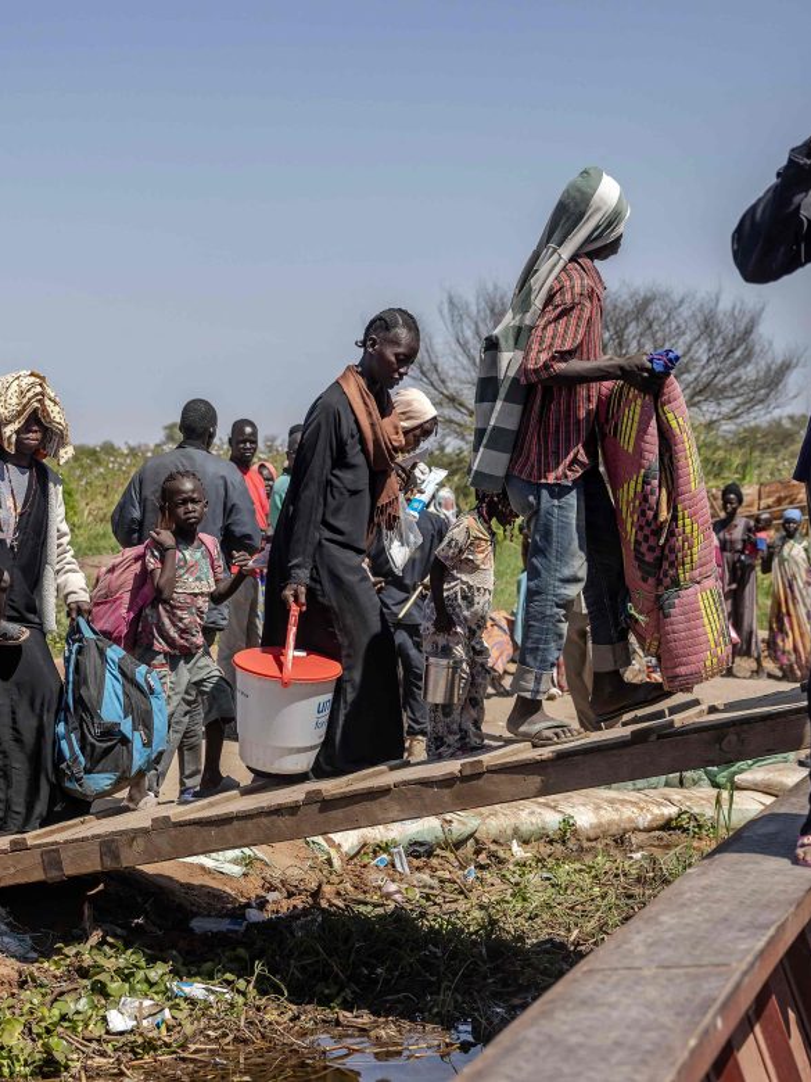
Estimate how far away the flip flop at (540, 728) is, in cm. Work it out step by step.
Endpoints: (511, 737), (577, 726)
Real span ≈ 24.9 cm
Apparent span = sqrt((577 - 511)^2 + (737 - 726)^2) = 67 px
Focal length ≈ 1650 px
Depth = focal length * real span / apparent span = 1650 * 24.9 / 67 = 613.2 cm
